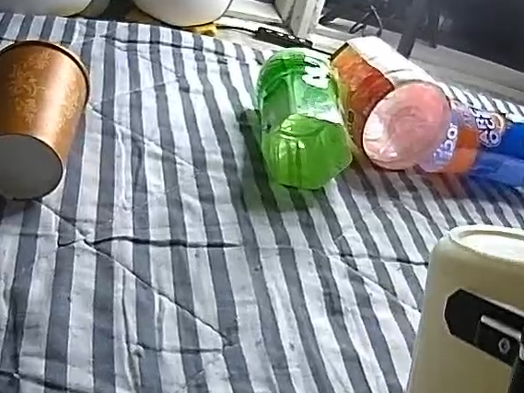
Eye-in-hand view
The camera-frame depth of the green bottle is 374 millimeters.
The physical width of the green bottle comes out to 59 millimeters.
